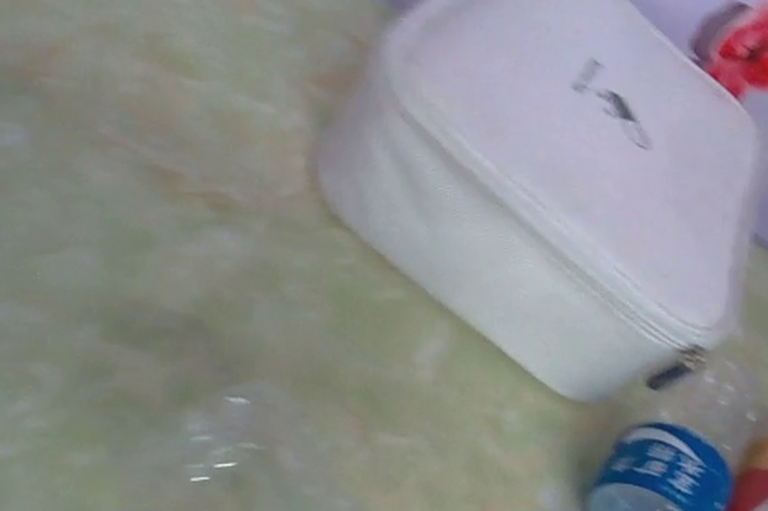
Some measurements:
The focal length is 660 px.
(1) Would you advise leaving a bigger empty area for the blue-labelled bottle seen at (664, 486) than for the white box seen at (530, 151) on a desk?
(A) no (B) yes
Solution: (A)
(2) Would it be a mistake to say the white box seen at (530, 151) is bigger than the blue-labelled bottle seen at (664, 486)?
(A) yes (B) no
Solution: (B)
(3) Suppose the image is cut down the middle and the two halves trade places. Would the part of the white box seen at (530, 151) then sit in the right-hand half?
(A) yes (B) no
Solution: (B)
(4) If the robot was trying to centre the white box seen at (530, 151), did its aim overshoot to the left?
(A) yes (B) no
Solution: (A)
